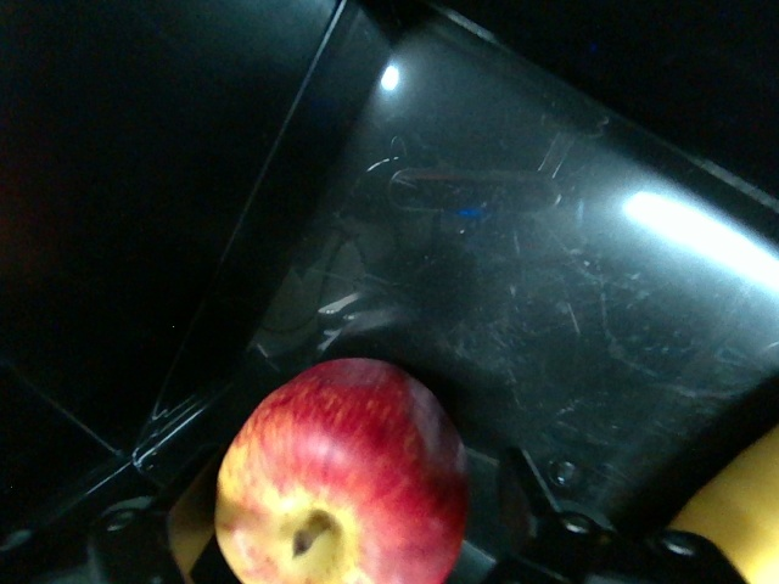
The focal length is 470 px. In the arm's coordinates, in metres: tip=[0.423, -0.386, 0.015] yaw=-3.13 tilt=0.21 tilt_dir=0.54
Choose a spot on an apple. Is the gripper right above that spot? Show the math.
Apple: at (342, 483)
Going straight down, the gripper lands at: (363, 475)
Gap right in the image ~ 0.006 m (as if seen from straight overhead; perspective puts the point's pixel left of the landing spot)
Gap up in the image ~ 0.026 m
Image right, in the arm's axes = (cos(yaw), sin(yaw)) = (cos(-3.13), sin(-3.13)) = (-1.000, -0.012)
Image up, in the arm's axes = (-sin(yaw), cos(yaw)) = (0.012, -1.000)
Move = gap right * image right + gap up * image up = 0.006 * (-1.000, -0.012) + 0.026 * (0.012, -1.000) = (-0.006, -0.026) m
Goal = tip + move = (0.423, -0.386) + (-0.006, -0.026) = (0.417, -0.412) m
Length of the move = sqrt((-0.006)**2 + (-0.026)**2) = 0.027 m
Lined up (within 0.02 m)? 0.027 >= 0.02, so no
